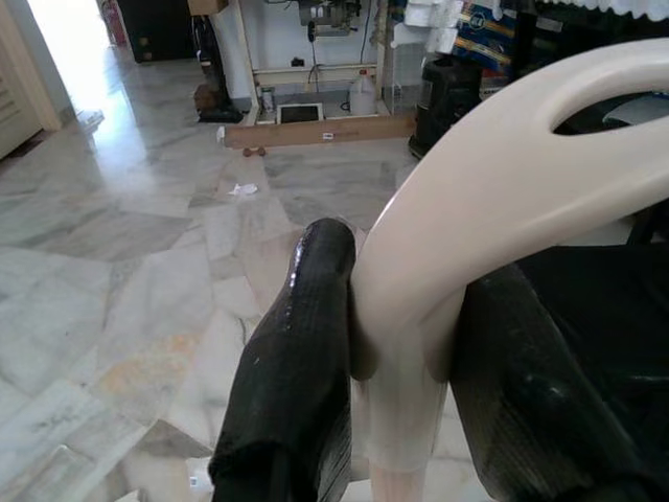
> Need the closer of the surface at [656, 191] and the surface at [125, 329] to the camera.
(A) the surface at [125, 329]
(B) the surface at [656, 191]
B
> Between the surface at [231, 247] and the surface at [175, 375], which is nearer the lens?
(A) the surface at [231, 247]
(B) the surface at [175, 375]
B
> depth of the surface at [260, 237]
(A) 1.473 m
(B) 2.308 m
A
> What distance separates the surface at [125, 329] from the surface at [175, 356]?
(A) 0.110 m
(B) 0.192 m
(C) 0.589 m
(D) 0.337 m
B
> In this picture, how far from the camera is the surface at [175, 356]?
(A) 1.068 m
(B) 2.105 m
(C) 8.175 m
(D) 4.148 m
A
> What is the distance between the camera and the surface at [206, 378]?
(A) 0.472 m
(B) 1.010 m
B
